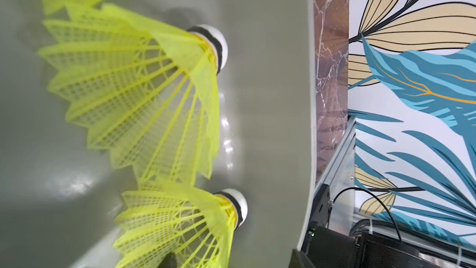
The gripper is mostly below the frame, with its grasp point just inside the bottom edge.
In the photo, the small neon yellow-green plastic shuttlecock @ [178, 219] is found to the left of the gripper.
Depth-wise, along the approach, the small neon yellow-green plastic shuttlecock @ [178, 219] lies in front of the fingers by 30 mm.
